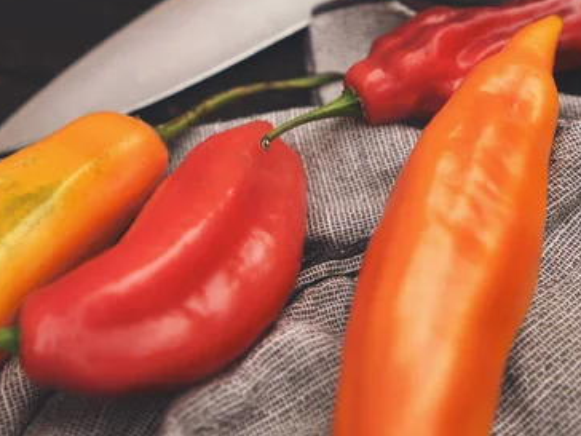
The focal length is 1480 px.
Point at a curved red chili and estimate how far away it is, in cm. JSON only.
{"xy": [471, 40], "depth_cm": 44.5}
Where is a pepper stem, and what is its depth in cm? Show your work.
Pixel: (235, 96)
Edge pixels: (155, 128), (339, 72)
Apparent span = sqrt((339 - 155)^2 + (128 - 72)^2) = 192 px
Physical span ≈ 5.5 cm
Distance from the camera = focal length * physical span / apparent span = 1480 * 5.5 / 192 = 42.4 cm
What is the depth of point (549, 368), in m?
0.377
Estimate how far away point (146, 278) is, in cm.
36.7
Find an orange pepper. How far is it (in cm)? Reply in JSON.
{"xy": [444, 299], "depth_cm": 35.0}
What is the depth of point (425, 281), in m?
0.352
